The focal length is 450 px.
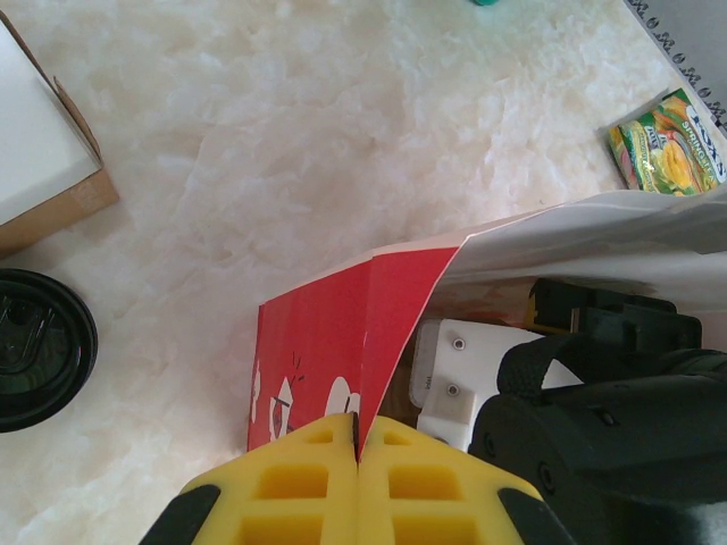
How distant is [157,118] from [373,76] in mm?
180

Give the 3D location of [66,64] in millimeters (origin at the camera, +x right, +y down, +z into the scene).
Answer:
(-198, -145, 302)

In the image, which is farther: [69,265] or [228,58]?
[228,58]

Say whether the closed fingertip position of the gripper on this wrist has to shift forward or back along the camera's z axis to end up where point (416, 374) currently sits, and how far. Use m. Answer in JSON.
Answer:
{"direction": "forward", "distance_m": 0.115}

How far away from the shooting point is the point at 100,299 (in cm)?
29.0

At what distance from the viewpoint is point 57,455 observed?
271mm

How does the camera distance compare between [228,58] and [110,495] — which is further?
[228,58]

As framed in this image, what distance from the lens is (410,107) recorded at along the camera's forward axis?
39.3cm

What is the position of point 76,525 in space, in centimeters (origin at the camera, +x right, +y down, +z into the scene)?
(-17.0, 15.2, 26.9)

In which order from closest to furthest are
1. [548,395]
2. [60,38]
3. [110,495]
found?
[548,395] < [110,495] < [60,38]

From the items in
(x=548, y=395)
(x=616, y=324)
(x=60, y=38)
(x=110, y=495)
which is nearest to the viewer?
(x=548, y=395)

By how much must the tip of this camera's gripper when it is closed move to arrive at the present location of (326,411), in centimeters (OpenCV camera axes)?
(-0.8, 0.0, 2.1)

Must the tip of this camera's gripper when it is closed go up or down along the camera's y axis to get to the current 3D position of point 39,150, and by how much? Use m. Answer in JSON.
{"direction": "up", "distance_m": 0.106}

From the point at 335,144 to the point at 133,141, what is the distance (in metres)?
0.149

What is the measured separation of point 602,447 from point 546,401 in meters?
0.017

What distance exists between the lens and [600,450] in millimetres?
94

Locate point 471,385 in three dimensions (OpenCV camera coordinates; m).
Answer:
(0.051, 0.048, 0.197)

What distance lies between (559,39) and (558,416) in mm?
493

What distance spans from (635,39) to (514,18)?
0.174m

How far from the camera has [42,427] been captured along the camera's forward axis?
0.270m

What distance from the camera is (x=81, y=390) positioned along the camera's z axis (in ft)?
0.917

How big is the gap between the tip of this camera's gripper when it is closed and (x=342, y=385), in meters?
0.016

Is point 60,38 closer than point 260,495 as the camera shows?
No

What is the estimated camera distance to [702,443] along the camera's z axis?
98 mm

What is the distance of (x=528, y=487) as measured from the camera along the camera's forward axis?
0.065 m

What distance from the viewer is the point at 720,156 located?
0.505m

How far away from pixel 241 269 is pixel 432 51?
26.8cm
